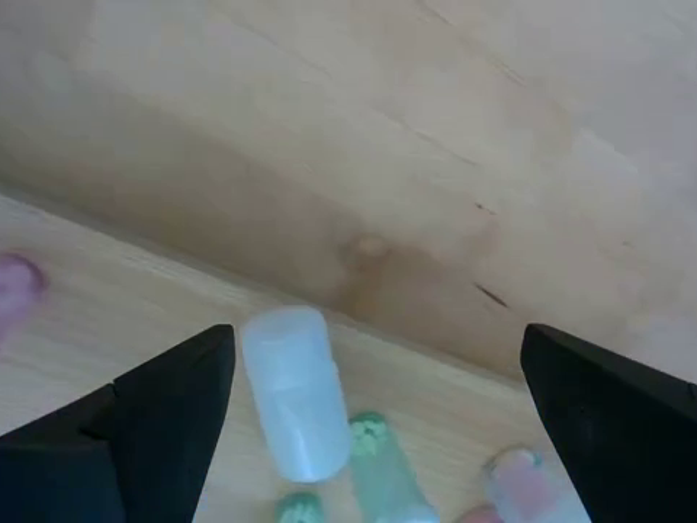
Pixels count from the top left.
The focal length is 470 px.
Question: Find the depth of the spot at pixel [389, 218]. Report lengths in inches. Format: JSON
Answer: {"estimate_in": 9.2}

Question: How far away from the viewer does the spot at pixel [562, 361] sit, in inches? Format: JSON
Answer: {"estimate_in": 3.5}

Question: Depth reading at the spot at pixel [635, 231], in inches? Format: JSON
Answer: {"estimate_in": 10.7}

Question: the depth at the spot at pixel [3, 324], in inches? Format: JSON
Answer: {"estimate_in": 5.9}

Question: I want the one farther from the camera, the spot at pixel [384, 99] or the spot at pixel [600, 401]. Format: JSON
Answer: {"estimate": "spot at pixel [384, 99]"}

